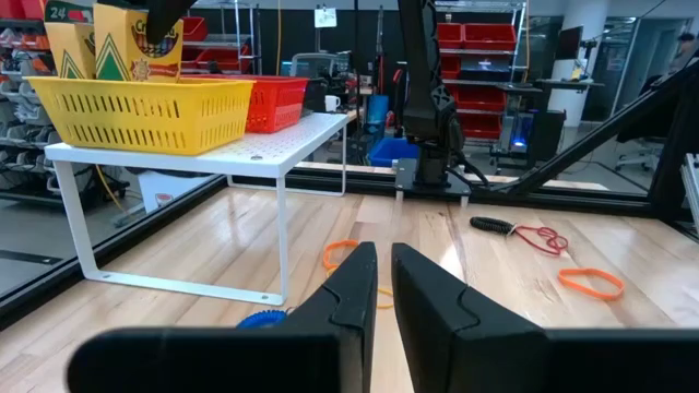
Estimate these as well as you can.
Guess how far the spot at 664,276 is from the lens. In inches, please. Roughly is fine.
16 in
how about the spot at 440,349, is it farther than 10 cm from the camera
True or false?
False
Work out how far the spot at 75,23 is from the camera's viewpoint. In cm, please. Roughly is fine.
28 cm
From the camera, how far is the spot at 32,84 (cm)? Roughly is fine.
28 cm
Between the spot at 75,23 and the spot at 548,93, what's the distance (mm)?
3856 mm
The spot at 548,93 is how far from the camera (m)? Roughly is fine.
3.38 m
